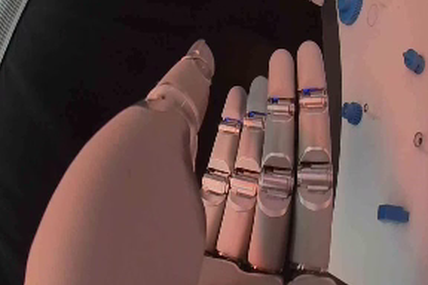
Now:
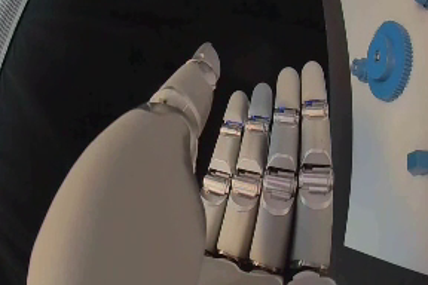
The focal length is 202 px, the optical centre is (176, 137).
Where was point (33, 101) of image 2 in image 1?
[34, 96]
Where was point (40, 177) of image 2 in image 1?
[39, 172]
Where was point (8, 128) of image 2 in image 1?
[7, 119]
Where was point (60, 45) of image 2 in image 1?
[63, 42]
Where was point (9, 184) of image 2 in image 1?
[7, 176]
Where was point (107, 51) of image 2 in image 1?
[110, 53]
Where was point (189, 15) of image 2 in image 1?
[192, 26]
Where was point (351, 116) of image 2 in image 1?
[339, 153]
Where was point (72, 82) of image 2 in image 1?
[73, 81]
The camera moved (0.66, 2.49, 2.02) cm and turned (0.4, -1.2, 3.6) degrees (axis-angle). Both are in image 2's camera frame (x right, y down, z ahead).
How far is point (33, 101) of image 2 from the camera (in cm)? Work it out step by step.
In image 1: (34, 96)
Lens distortion: too large to triangulate
Depth by eye: about 76.8 cm
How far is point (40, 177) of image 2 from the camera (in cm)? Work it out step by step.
In image 1: (39, 172)
Lens distortion: too large to triangulate
Depth by eye: about 69.0 cm
